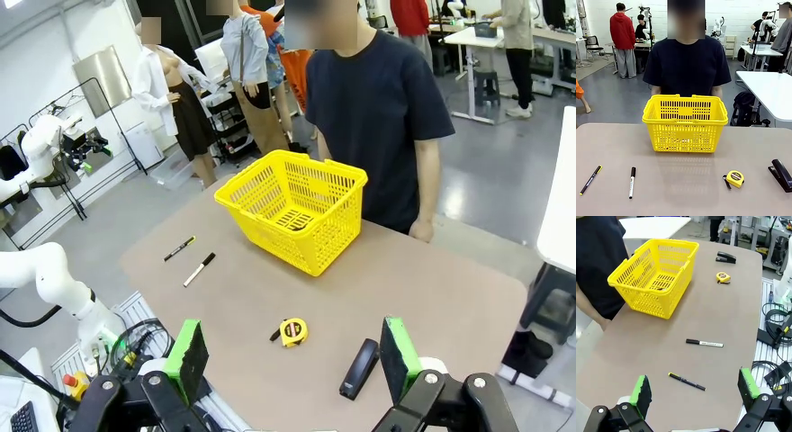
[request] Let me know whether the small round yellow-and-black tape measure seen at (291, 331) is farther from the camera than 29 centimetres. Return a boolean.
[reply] true
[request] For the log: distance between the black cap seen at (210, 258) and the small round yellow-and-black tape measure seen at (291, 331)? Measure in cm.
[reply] 39.9 centimetres
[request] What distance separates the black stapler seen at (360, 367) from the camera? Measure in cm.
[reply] 55.0 centimetres
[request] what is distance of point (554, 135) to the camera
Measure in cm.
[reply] 241.6 centimetres
